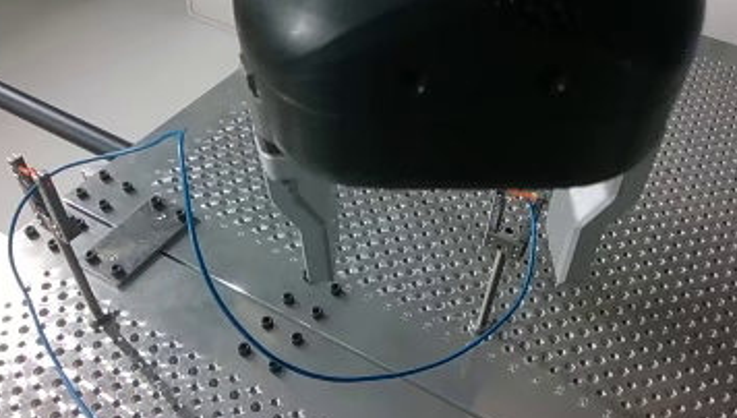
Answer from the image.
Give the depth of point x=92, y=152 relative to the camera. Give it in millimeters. The depth is 741 mm.
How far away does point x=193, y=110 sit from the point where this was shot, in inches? Estimated at 28.8 in.
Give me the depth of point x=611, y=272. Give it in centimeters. Estimated at 58.8 cm.
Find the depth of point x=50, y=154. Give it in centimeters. Around 174.7 cm.
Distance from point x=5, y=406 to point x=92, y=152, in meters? Roughly 0.344 m.
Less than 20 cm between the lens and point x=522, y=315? no
